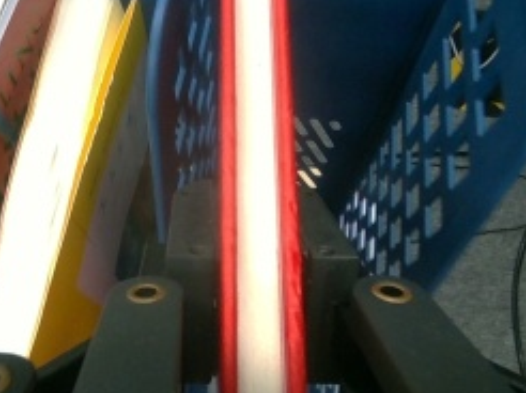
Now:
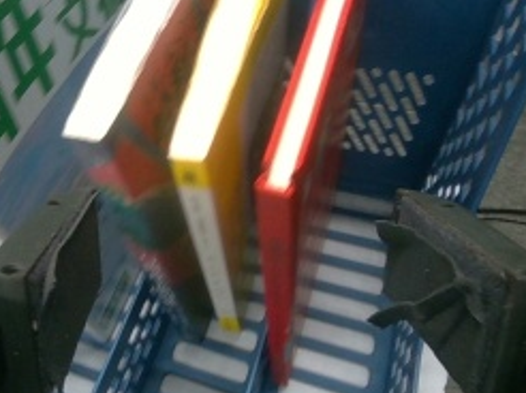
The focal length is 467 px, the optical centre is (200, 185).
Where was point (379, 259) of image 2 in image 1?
hidden
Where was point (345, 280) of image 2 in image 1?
hidden
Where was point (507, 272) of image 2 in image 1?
on the gripper
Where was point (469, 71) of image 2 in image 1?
[380, 124]
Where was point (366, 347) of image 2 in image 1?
out of view
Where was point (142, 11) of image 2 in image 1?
out of view
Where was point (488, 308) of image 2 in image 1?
on the gripper
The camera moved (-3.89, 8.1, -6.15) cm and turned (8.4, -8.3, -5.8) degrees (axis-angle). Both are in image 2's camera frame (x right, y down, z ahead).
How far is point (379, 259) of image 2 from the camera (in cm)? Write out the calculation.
Same point in image 1: hidden, so can't triangulate
Depth by eye ≈ 37.0 cm
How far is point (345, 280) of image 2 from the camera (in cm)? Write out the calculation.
Same point in image 1: hidden, so can't triangulate
Depth by eye ≈ 36.4 cm
